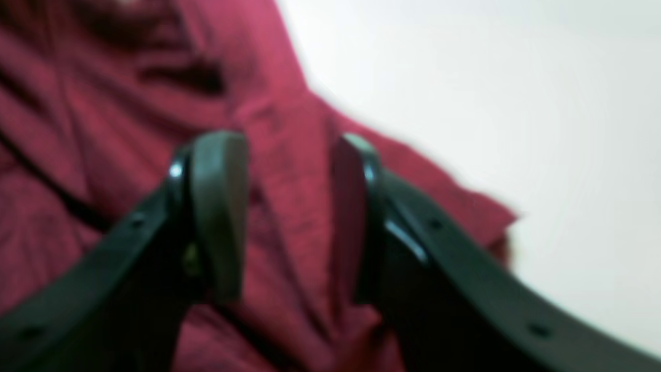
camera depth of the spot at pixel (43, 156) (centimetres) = 14.7
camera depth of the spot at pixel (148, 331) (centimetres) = 7.3
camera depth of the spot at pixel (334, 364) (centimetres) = 15.0
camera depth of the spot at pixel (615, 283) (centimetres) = 20.7
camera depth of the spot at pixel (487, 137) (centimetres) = 21.2
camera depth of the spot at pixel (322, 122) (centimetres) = 17.6
